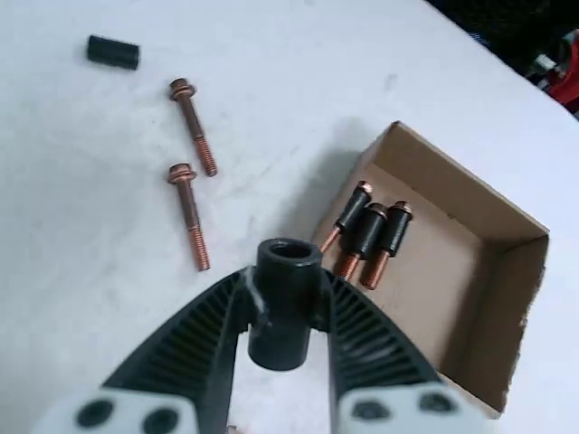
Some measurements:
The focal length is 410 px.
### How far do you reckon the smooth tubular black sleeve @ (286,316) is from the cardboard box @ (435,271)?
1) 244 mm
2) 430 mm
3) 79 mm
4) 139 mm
1) 244 mm

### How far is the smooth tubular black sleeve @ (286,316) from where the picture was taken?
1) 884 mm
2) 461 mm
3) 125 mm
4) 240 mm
3) 125 mm

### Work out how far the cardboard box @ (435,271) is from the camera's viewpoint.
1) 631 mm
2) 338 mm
2) 338 mm

